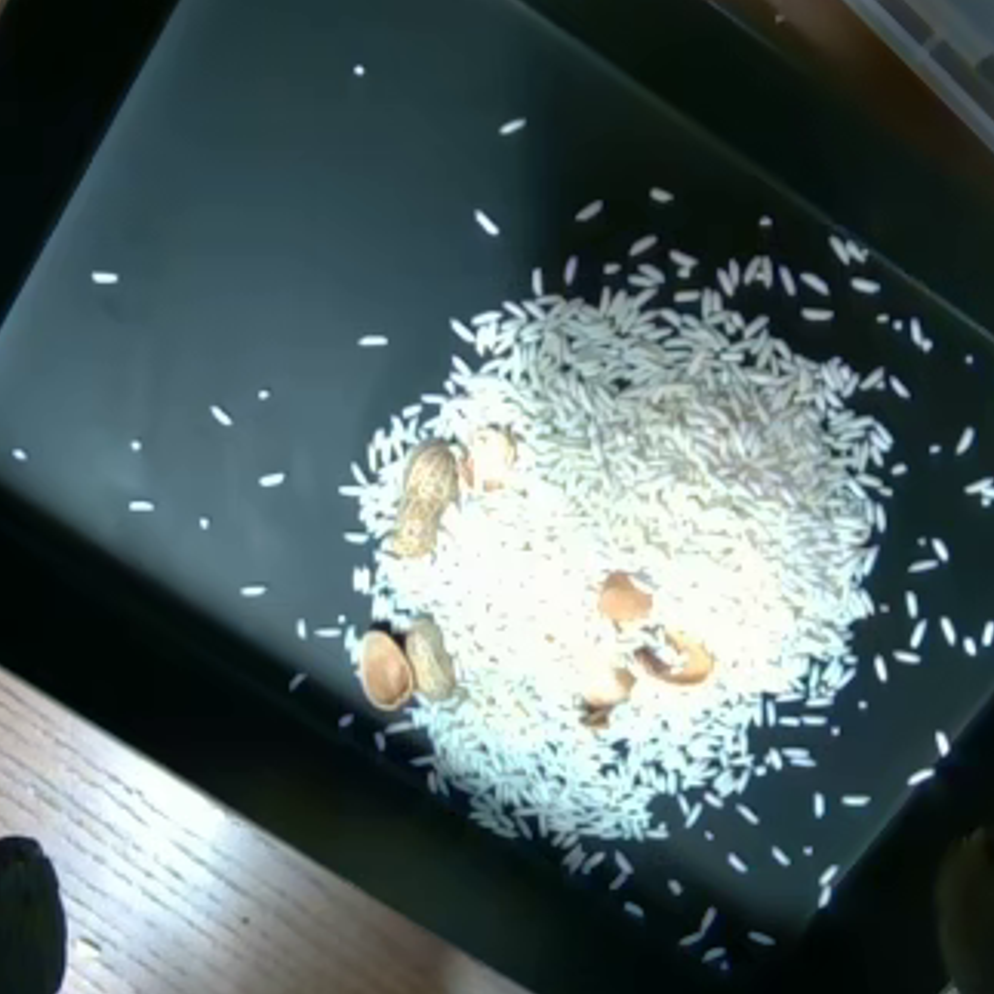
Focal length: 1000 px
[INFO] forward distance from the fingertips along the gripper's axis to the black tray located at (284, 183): 0.167 meters
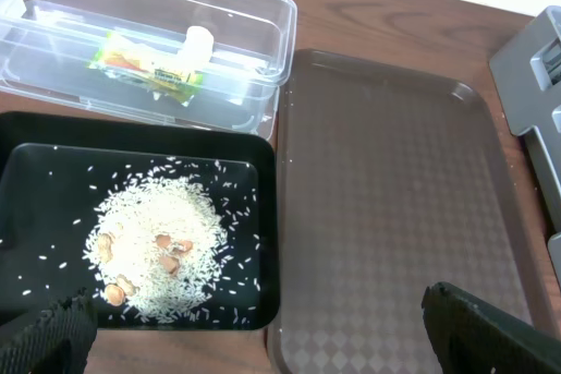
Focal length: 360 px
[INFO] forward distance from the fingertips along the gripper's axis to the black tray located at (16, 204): 0.210 meters
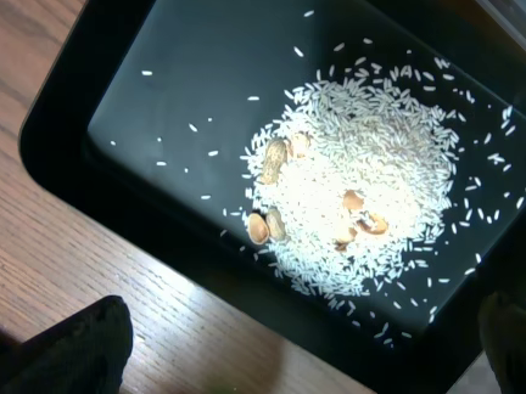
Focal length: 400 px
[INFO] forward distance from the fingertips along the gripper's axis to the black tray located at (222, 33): 0.167 meters
